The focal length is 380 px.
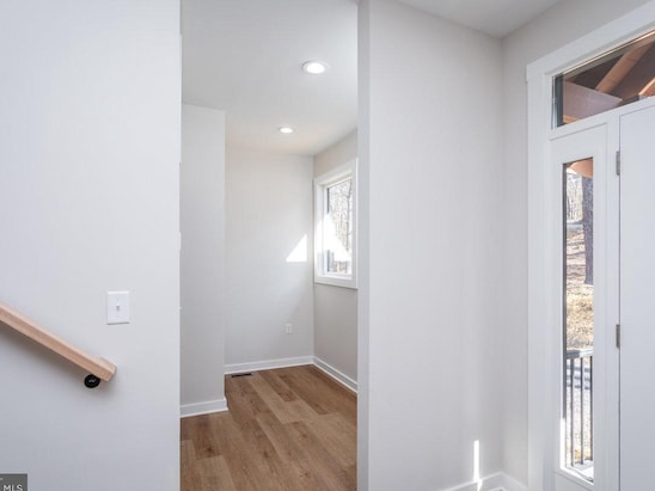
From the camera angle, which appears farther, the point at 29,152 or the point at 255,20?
the point at 255,20

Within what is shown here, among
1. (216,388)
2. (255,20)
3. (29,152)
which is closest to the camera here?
(29,152)

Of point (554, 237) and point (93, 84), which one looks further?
point (554, 237)

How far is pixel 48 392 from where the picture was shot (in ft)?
4.08

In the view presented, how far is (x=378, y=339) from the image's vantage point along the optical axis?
188 cm

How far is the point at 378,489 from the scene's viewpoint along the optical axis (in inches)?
73.1

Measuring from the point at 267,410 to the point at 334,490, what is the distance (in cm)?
128

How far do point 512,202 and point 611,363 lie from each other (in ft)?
3.12

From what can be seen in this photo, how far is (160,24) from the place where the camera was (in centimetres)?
139

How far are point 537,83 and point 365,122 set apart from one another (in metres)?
0.97

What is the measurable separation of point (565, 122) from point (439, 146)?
629mm

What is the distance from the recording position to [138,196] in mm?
1353

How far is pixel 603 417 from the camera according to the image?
1.73 meters

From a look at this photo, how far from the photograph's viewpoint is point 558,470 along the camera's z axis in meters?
1.91

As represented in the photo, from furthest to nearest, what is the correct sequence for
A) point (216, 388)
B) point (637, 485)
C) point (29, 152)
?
1. point (216, 388)
2. point (637, 485)
3. point (29, 152)

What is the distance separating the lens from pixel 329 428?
295 cm

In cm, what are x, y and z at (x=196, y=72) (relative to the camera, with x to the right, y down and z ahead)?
(-91, -120, 262)

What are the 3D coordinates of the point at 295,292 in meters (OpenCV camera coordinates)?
(-0.39, 0.58, 4.71)

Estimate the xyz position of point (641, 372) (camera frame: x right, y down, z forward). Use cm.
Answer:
(133, 54, 160)

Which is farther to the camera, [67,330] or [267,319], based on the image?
[267,319]

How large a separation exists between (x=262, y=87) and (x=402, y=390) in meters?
2.32

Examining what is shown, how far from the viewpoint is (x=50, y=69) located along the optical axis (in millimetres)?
1258

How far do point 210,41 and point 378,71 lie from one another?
3.51 feet
